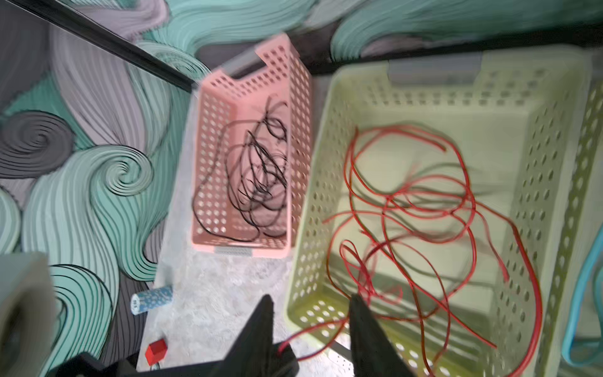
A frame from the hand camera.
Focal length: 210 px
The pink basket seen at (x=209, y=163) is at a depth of 40.1 centimeters.
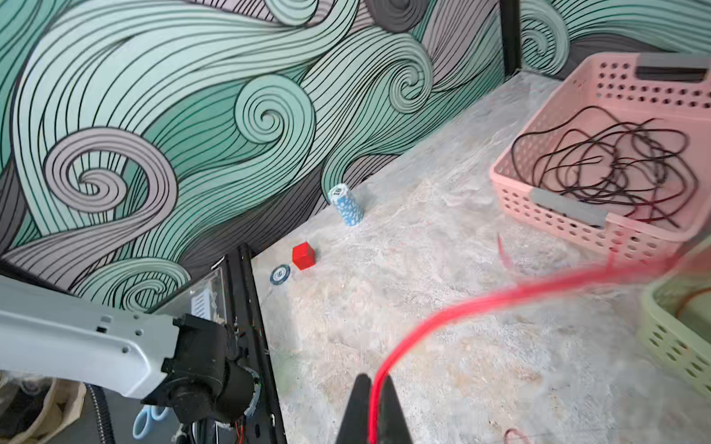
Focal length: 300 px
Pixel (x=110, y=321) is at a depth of 30.7 centimeters.
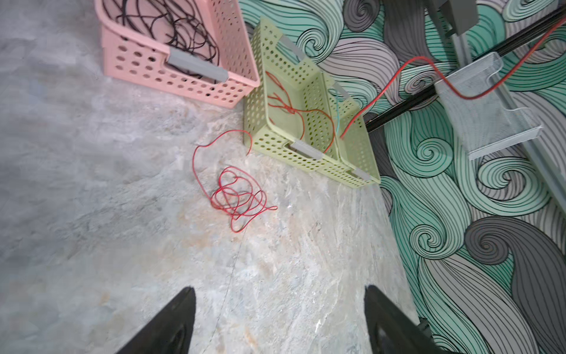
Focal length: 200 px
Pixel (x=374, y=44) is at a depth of 62.3 centimeters.
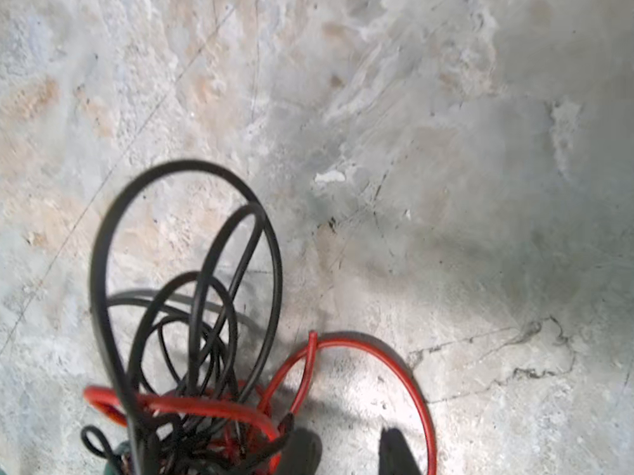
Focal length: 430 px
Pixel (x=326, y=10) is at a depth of 15.3 centimeters.
